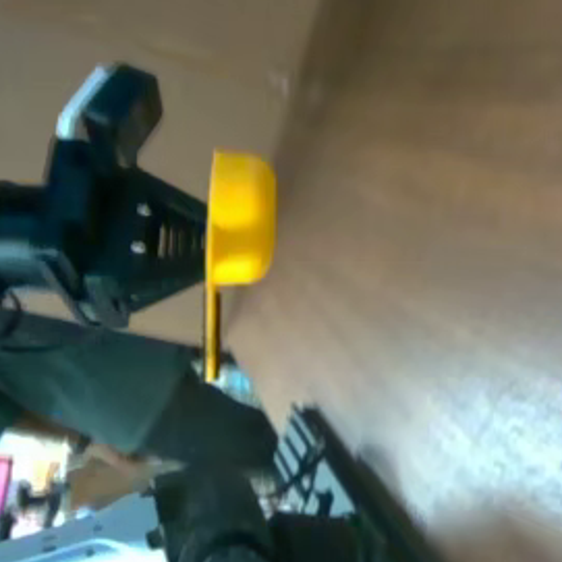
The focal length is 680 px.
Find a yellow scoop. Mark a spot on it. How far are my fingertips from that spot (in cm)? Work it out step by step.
Where the fingertips would meet: at (287, 465), depth ≈ 9.5 cm
Yellow scoop: at (241, 198), depth ≈ 30.5 cm
Forward = object depth − fingertip depth = 30.5 − 9.5 = 21.0 cm
Right of the fingertips ≈ -2.1 cm
Down from the fingertips ≈ -4.4 cm
Total distance = √(forward² + right² + down²) = √(21.0² + (-2.1)² + (-4.4)²) = 21.6 cm
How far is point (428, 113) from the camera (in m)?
0.583
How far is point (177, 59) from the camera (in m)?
0.920
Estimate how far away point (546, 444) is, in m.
0.372
